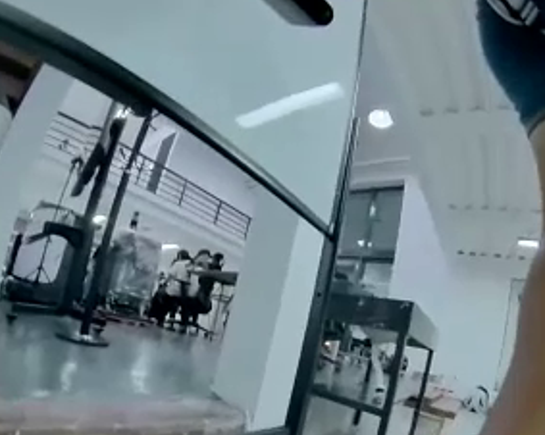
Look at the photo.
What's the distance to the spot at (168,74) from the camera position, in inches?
Roughly 14.3 in from the viewpoint.

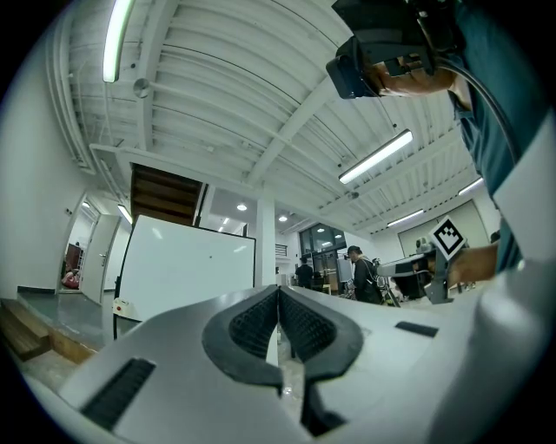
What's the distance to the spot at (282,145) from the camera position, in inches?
Roughly 56.4 in from the viewpoint.

